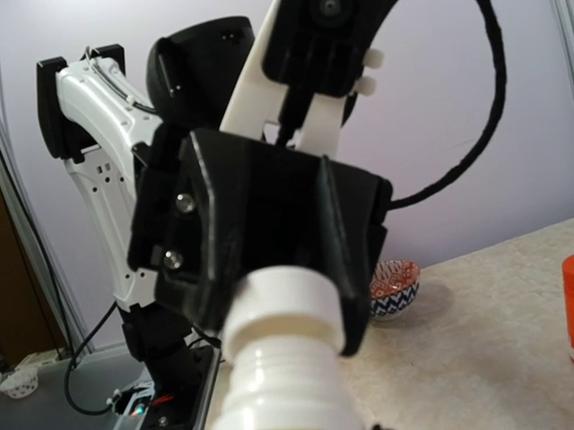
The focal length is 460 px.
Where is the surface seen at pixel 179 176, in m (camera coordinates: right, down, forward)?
(-0.037, -0.014, 0.160)

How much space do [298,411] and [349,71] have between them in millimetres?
120

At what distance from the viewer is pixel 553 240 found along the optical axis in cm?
67.9

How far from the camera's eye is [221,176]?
0.435 ft

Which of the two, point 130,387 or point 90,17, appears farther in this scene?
point 90,17

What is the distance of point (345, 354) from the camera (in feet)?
0.347

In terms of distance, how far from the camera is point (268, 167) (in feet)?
0.539

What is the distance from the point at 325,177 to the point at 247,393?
88mm

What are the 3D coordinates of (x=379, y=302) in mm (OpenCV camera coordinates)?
(127, 113, 584)

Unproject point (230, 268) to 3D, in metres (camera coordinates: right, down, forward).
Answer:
(-0.012, 0.012, 0.100)

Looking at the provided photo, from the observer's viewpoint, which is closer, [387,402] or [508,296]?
[387,402]

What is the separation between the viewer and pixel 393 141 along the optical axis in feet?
2.476

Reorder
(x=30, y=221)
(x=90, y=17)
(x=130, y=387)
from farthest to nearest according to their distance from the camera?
(x=30, y=221), (x=90, y=17), (x=130, y=387)

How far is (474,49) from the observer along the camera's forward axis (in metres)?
0.721

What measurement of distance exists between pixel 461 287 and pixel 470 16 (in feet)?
1.483

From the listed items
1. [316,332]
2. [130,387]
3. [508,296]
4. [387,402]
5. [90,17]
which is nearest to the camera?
[316,332]

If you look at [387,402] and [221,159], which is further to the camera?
[387,402]

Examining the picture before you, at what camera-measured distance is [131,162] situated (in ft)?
1.071

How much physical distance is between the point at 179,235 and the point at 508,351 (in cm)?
44.4

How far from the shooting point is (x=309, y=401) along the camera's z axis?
0.076m

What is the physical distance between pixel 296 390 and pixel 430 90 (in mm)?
743

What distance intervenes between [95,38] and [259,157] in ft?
2.226

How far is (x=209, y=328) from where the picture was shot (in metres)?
0.100
